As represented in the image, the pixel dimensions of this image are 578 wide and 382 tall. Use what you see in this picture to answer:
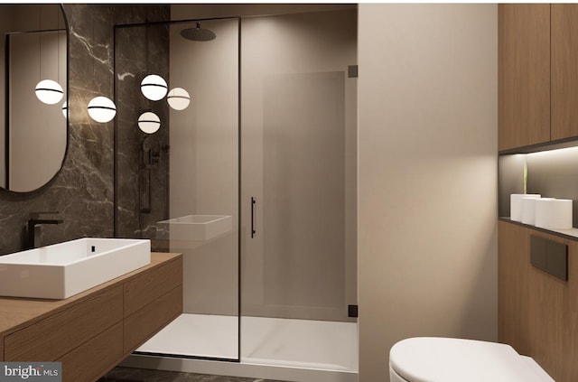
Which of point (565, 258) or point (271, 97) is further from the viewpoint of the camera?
point (271, 97)

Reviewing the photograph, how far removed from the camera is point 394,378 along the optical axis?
56.7 inches

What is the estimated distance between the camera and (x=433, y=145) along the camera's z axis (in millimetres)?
1993

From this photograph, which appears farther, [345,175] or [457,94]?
[345,175]

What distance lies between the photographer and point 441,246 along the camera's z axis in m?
2.00

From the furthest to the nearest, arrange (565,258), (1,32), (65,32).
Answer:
1. (65,32)
2. (1,32)
3. (565,258)

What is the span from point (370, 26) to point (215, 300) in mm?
1856

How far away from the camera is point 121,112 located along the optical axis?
2.59m

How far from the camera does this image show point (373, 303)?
2045 mm

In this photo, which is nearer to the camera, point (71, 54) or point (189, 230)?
point (71, 54)

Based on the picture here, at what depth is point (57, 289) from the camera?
4.76 ft

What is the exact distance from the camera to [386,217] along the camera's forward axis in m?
2.03

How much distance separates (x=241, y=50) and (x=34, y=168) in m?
1.38

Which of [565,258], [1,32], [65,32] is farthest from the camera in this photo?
[65,32]

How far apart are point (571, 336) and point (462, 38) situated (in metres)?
1.39

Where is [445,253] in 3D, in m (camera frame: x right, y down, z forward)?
(0.77, 0.31, 2.00)

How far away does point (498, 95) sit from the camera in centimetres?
194

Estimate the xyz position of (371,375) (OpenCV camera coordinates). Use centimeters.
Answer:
(42, 93, 205)

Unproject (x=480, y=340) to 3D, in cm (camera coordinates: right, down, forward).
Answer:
(94, 73, 198)

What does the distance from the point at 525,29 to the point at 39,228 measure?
2295 mm

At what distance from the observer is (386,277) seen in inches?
80.0

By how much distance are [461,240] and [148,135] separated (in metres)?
1.94

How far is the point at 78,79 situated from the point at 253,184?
1.21m
